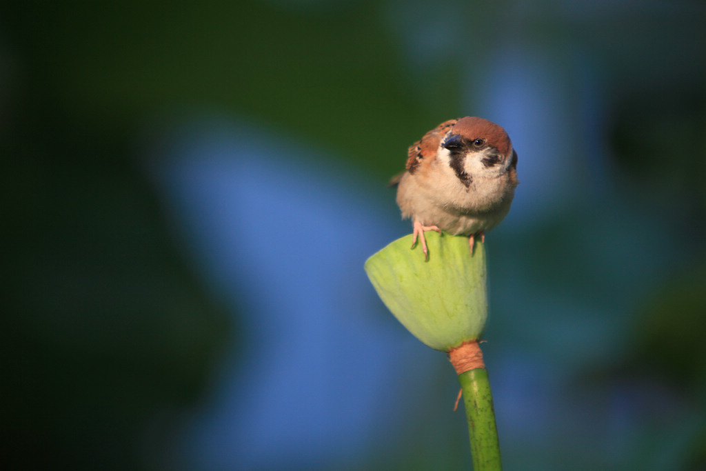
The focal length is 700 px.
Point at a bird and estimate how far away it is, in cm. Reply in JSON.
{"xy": [458, 180], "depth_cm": 51.8}
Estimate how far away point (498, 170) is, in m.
0.505
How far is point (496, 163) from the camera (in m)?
0.504
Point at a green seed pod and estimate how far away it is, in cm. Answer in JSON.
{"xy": [434, 289], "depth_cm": 37.3}
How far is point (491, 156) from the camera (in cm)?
50.4
